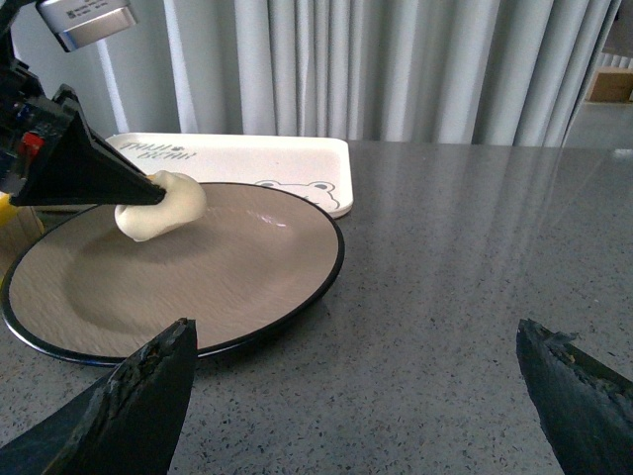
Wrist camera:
Prompt: Tell me how far into the scene the plate at (228, 287) sits, measured from the camera. I need it in inches. Round it.
Response: 12 inches

Prompt: hmm, the bun at (162, 207)... left of my hand or right?
Response: Left

Prompt: What is the depth gap between the gripper fingertips and the bun at (162, 207), along the approach direction only (inches)? Round it.
Response: 7 inches

